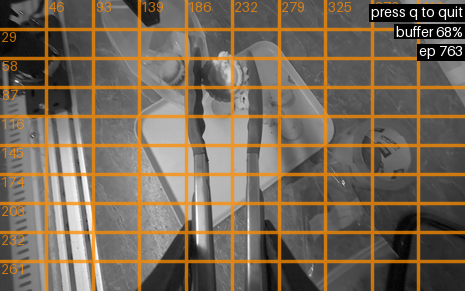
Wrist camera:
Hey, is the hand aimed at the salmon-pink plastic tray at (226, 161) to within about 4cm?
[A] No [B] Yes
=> [A] No
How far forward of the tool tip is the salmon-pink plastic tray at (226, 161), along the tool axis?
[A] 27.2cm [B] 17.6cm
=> [B] 17.6cm
